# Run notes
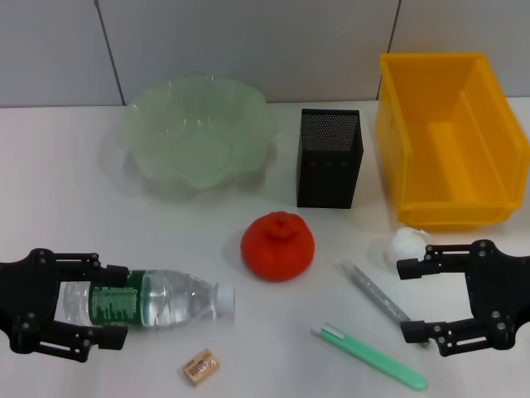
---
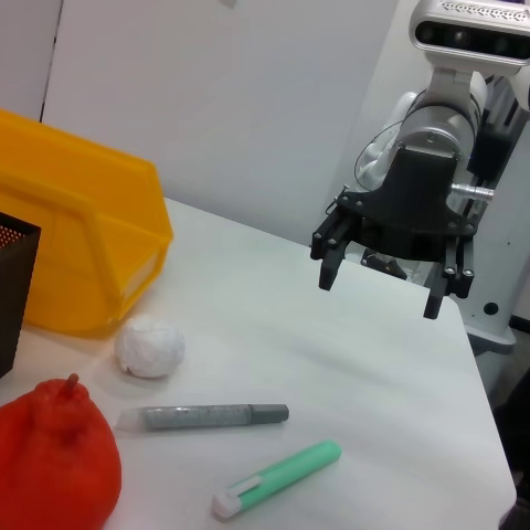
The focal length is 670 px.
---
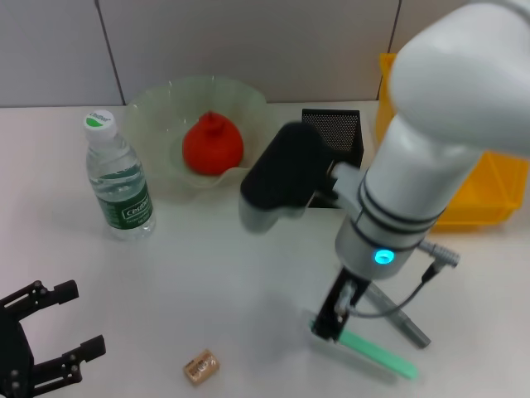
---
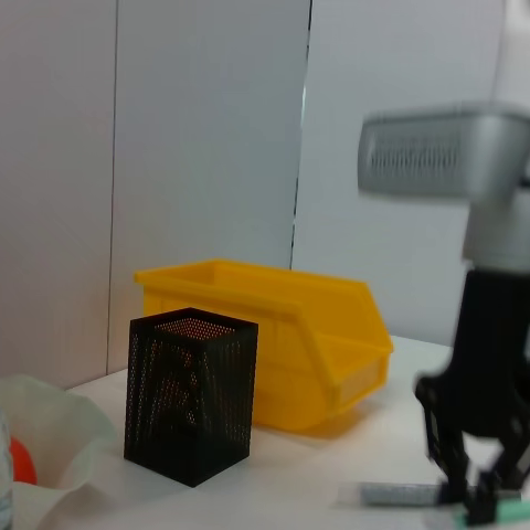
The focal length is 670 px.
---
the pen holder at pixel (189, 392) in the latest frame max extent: 13.9 centimeters
